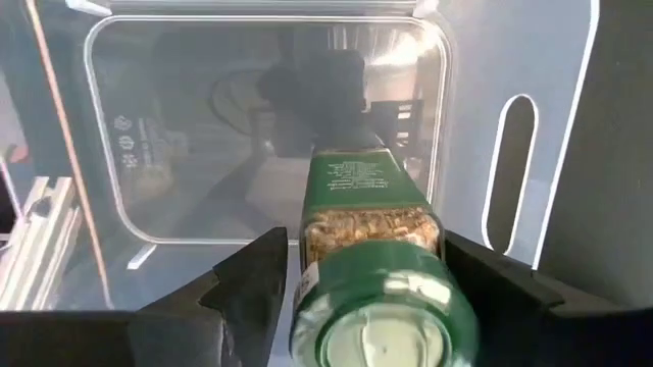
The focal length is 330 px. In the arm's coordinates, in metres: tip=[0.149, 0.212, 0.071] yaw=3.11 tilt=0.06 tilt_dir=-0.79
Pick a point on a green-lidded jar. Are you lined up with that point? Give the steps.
Green-lidded jar: pixel (372, 296)
Where the gripper would land: (363, 242)
Error right in the picture ≈ 0.000 m
Error up in the picture ≈ 0.008 m (as if seen from straight overhead; perspective puts the point's pixel below the landing spot)
Picture right, in the arm's axes = (cos(yaw), sin(yaw)) = (cos(3.11), sin(3.11)) = (-1.000, 0.032)
Picture up, in the arm's axes = (-sin(yaw), cos(yaw)) = (-0.032, -1.000)
Move = error right × picture right + error up × picture up = 0.000 × (-1.000, 0.032) + 0.008 × (-0.032, -1.000) = (0.000, -0.008) m
Goal = tip + move = (0.149, 0.212) + (0.000, -0.008) = (0.149, 0.204) m
Length of the move = √(0.000² + (-0.008)²) = 0.008 m
Lined up (within 0.02 m)? 0.008 < 0.02, so yes
